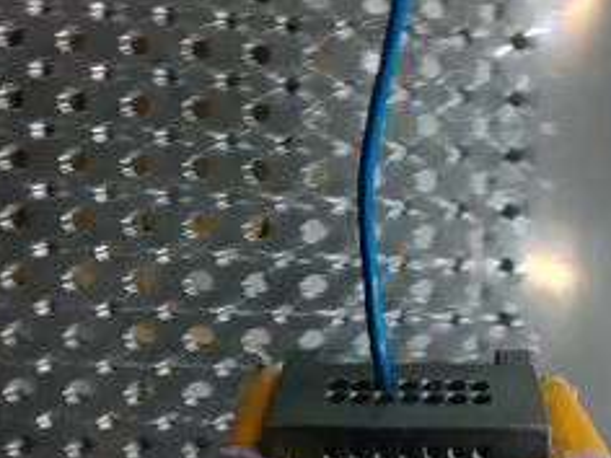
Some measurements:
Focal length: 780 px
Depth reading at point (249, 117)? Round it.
The estimated depth of point (249, 117) from the camera is 28 cm.
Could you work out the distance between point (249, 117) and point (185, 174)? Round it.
From point (249, 117) to point (185, 174) it is 3 cm.
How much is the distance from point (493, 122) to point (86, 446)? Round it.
Measured in 3D, the distance from point (493, 122) to point (86, 446) is 18 cm.
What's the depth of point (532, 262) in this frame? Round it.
The distance between the lens and point (532, 262) is 28 cm.
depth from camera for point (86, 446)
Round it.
From the look of it, point (86, 446) is 28 cm from the camera.
